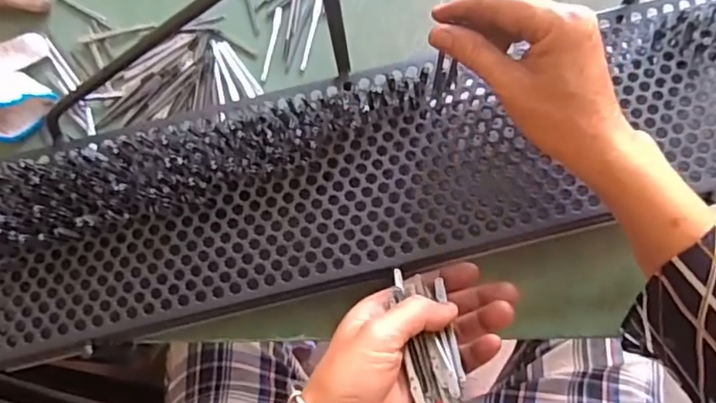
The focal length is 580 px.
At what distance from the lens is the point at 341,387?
0.994 ft

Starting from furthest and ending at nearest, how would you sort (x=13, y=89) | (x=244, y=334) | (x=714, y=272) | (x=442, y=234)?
(x=13, y=89) → (x=244, y=334) → (x=442, y=234) → (x=714, y=272)

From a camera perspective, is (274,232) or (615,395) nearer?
(274,232)

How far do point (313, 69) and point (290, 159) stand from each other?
12.8cm

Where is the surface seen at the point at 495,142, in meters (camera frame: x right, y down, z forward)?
(0.095, -0.040, 0.399)

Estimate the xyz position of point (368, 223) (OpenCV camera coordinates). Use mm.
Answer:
(7, 15, 395)

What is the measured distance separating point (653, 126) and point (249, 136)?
0.277 meters

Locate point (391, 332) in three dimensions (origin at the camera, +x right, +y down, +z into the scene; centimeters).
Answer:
(1.9, 7.2, 31.3)

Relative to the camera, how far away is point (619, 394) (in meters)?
0.486

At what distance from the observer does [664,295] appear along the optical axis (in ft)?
1.074

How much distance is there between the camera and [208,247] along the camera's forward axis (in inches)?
15.64

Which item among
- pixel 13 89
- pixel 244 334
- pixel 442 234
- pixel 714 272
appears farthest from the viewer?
pixel 13 89

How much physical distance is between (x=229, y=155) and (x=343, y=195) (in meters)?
0.083

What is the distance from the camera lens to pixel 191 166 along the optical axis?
0.402 meters

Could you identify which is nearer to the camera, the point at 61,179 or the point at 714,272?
the point at 714,272

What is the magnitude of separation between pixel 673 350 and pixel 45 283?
41.2cm

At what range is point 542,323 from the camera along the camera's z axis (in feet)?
1.485

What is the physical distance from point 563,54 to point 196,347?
40.7 centimetres

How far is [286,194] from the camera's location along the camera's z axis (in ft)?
1.320

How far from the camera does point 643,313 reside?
36.2 cm

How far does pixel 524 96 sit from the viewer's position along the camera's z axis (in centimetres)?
32.8

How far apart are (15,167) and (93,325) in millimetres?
123

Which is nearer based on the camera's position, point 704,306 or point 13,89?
point 704,306
